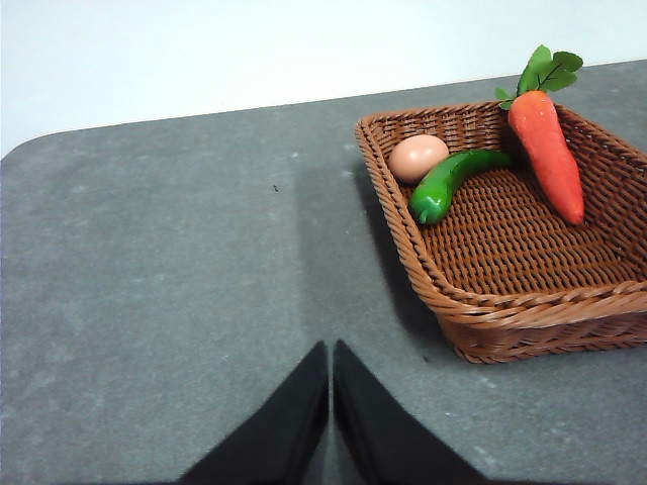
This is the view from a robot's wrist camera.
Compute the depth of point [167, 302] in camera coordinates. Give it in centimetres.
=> I'd estimate 33.4 centimetres.
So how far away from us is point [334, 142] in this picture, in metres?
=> Maybe 0.561 metres.
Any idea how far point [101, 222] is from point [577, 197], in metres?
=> About 0.416 metres apart.
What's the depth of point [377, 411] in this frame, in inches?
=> It's 3.3 inches away.
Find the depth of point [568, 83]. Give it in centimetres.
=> Approximately 41.6 centimetres.
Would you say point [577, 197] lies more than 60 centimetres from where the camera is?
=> No
